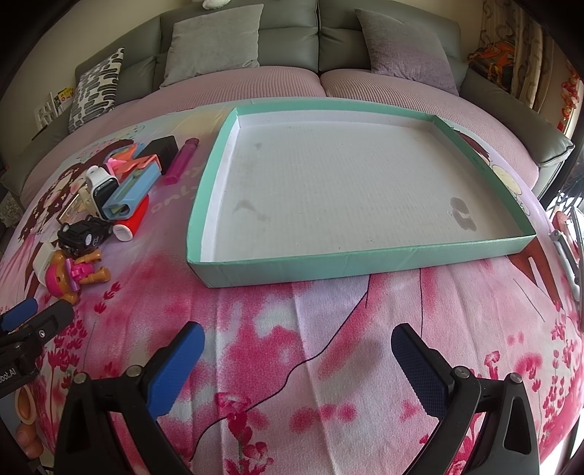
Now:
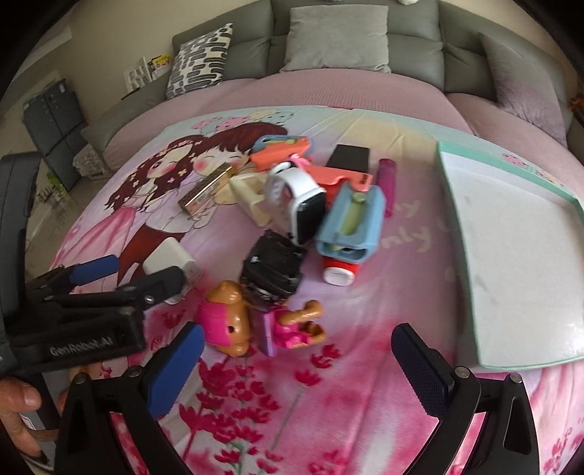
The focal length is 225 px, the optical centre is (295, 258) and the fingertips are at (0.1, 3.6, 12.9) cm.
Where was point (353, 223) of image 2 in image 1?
[126, 191]
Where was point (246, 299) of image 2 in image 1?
[64, 255]
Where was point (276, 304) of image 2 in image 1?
[74, 255]
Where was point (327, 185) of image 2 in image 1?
[124, 172]
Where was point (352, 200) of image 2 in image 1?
[134, 177]
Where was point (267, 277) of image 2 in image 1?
[68, 237]
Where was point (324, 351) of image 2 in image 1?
[112, 287]
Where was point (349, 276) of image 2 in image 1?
[126, 229]
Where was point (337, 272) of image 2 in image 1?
[118, 229]
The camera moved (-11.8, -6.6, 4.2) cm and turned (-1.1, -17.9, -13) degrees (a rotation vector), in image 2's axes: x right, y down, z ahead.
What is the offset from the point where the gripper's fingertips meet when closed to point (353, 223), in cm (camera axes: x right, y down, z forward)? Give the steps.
In image 1: (126, 191)
Lens distortion: too large to triangulate
Depth by eye ≈ 14.4 cm
Right of the camera = (x - centre x) * depth / focal length = (353 - 295) * 14.4 / 225 = 3.7 cm
Down from the camera = (y - centre y) * depth / focal length = (223 - 258) * 14.4 / 225 = -2.2 cm
Offset = (right, down, depth) - fingertips = (3.7, -2.2, 14.4) - (0.1, 3.6, 12.9) = (3.6, -5.8, 1.5) cm
Between the fingers? no
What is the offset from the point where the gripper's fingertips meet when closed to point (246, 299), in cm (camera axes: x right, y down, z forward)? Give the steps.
In image 1: (64, 255)
Lens distortion: too large to triangulate
Depth by eye ≈ 12.4 cm
Right of the camera = (x - centre x) * depth / focal length = (246 - 295) * 12.4 / 225 = -2.7 cm
Down from the camera = (y - centre y) * depth / focal length = (299 - 258) * 12.4 / 225 = 2.3 cm
Offset = (right, down, depth) - fingertips = (-2.7, 2.3, 12.4) - (0.1, 3.6, 12.9) = (-2.8, -1.3, -0.5) cm
Between the fingers? maybe
